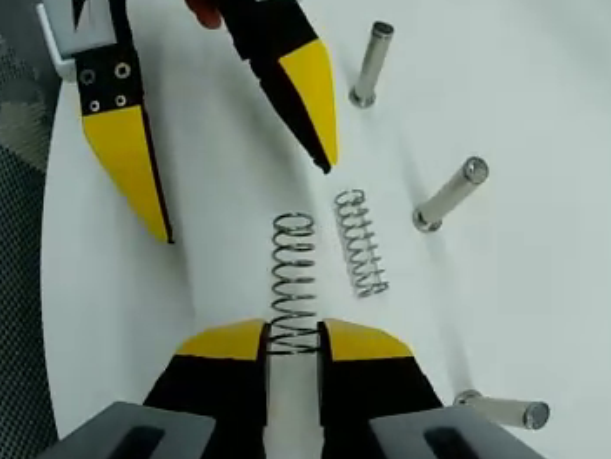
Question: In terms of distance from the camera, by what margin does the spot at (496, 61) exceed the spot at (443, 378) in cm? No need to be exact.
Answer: 8cm.

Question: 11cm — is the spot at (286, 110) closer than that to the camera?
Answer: No.

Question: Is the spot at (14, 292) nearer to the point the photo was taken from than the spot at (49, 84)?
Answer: Yes.

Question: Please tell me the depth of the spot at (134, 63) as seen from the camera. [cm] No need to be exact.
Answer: 10cm.

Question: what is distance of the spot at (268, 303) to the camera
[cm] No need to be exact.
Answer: 17cm.

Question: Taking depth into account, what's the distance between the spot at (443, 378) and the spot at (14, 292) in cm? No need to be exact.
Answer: 24cm.

